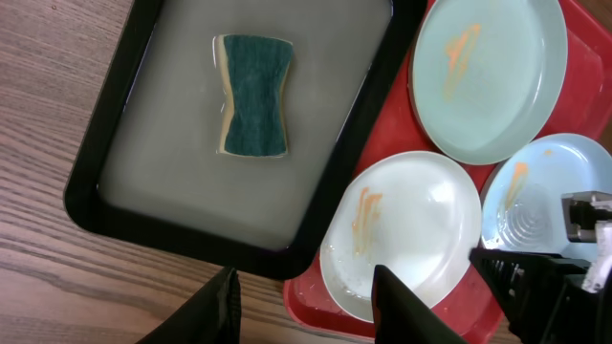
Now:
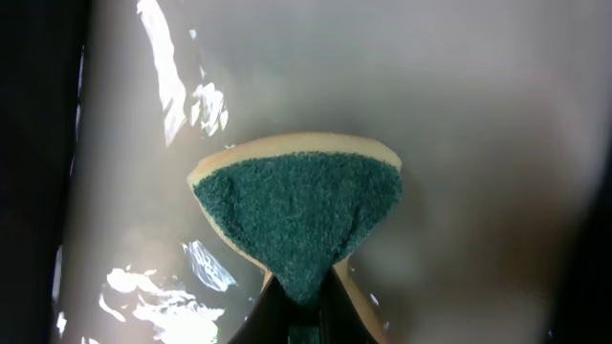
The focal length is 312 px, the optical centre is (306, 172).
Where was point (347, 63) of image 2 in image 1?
[284, 18]
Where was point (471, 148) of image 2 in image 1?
[324, 65]
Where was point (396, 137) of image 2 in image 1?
[297, 53]
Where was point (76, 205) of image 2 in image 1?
[148, 47]
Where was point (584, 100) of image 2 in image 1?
[364, 58]
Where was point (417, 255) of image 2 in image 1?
[297, 104]
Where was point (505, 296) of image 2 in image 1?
[327, 128]
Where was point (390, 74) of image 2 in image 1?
[299, 27]
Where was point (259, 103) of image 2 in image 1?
[245, 24]
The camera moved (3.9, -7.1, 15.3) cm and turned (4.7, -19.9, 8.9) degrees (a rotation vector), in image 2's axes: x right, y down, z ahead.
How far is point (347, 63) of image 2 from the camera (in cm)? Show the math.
Same point in image 1: (284, 18)
Lens distortion: small
Without the rotation = (284, 18) rotated by (-4.7, 19.9, -8.9) degrees = (371, 42)
Parallax in x = 371 - 347 = 24 px
Pixels from centre = 371 - 306 = 65 px
Depth = (focal length * move right - pixels from centre * move ahead) / parallax = (312 * 3.9 - 65 * 15.3) / 24 = (1216.8 - 994.5) / 24 = 222.3 / 24 = 9.3 cm
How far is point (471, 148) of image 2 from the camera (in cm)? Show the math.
Same point in image 1: (324, 65)
Lens distortion: small
Without the rotation = (324, 65) rotated by (-4.7, 19.9, -8.9) degrees = (421, 76)
Parallax in y = 76 - 148 = -72 px
Pixels from centre = 76 - 172 = -96 px
Depth = (focal length * move down - pixels from centre * move ahead) / parallax = (312 * (-7.1) - (-96) * 15.3) / (-72) = (-2215.2 - (-1468.8)) / (-72) = -746.4 / (-72) = 10.4 cm
